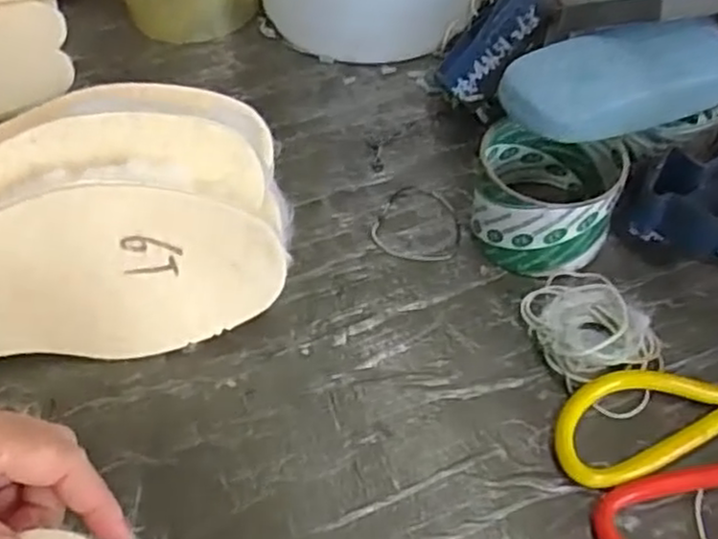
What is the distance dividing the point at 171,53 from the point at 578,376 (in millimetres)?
391

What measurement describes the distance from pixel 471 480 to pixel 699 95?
25.1 centimetres

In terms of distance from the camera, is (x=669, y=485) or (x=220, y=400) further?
(x=220, y=400)

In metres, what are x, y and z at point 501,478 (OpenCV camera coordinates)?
(0.070, 0.102, 0.367)

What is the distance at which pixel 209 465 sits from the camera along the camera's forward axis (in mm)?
374

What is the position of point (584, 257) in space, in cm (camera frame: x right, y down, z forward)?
(13.1, -0.7, 43.5)

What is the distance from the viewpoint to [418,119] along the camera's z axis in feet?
1.73

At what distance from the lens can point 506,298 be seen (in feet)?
1.43

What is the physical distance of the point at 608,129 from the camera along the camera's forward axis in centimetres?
40.6

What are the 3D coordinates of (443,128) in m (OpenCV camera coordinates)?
(0.059, -0.098, 0.521)

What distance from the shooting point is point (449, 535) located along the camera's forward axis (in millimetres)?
350

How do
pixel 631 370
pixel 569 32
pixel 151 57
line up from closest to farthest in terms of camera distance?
pixel 631 370 < pixel 569 32 < pixel 151 57

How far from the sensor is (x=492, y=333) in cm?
41.9

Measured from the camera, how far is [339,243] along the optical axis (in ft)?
1.51

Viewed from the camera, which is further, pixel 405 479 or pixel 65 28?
pixel 65 28

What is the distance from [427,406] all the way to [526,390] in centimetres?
5.4

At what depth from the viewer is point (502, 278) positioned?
0.44m

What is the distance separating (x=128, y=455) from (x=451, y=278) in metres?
0.20

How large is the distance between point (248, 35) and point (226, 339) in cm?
28.2

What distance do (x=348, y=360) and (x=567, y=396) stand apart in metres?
0.12

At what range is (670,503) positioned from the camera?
0.36 meters

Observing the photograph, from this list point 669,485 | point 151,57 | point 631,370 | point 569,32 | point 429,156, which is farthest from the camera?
point 151,57
